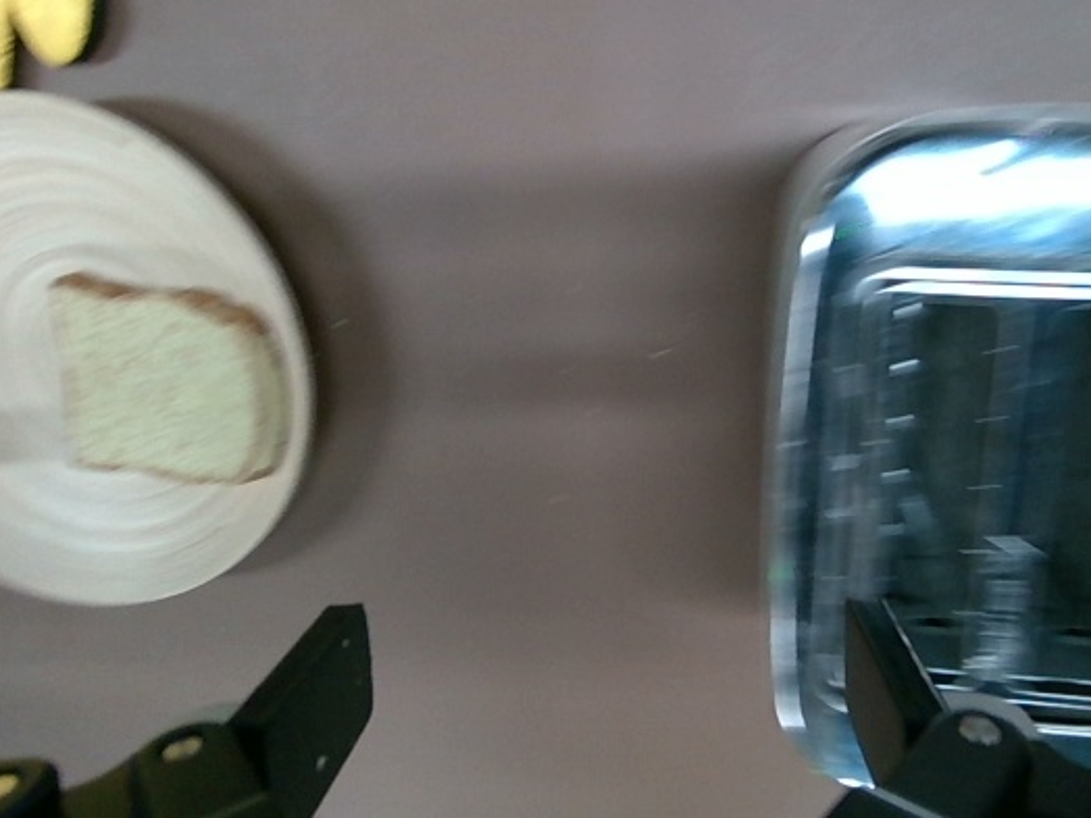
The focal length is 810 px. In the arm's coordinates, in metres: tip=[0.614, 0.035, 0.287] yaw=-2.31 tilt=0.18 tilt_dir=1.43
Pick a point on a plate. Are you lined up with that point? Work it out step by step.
Plate: at (94, 194)
Where the gripper would land: (712, 316)
Gap right in the image ~ -0.348 m
Gap up in the image ~ 0.070 m
Image right, in the arm's axes = (cos(yaw), sin(yaw)) = (cos(-2.31), sin(-2.31)) = (-0.674, -0.739)
Image up, in the arm's axes = (-sin(yaw), cos(yaw)) = (0.739, -0.674)
Move = gap right * image right + gap up * image up = -0.348 * (-0.674, -0.739) + 0.070 * (0.739, -0.674) = (0.286, 0.210) m
Goal = tip + move = (0.614, 0.035) + (0.286, 0.210) = (0.900, 0.245) m
Distance to move = sqrt(0.286**2 + 0.210**2) = 0.355 m
Lined up (within 0.02 m)? 0.355 >= 0.02, so no
